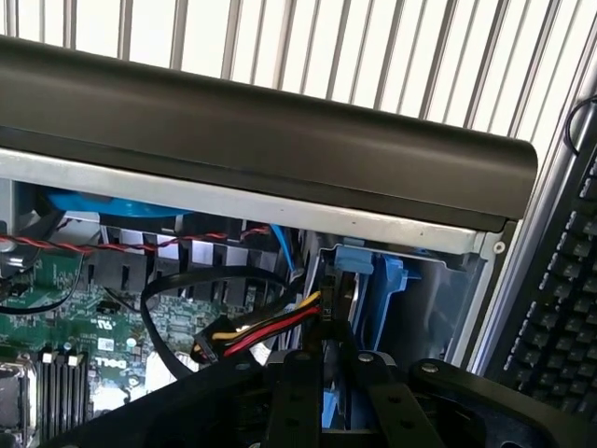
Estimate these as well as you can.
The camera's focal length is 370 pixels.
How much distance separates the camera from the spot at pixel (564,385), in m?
The depth is 0.341m.
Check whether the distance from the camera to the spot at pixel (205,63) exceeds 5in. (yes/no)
Yes.
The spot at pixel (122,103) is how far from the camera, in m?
I'd estimate 0.128m.
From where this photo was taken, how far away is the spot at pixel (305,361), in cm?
I'd estimate 10.5cm.
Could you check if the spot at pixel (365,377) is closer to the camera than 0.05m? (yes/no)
No.
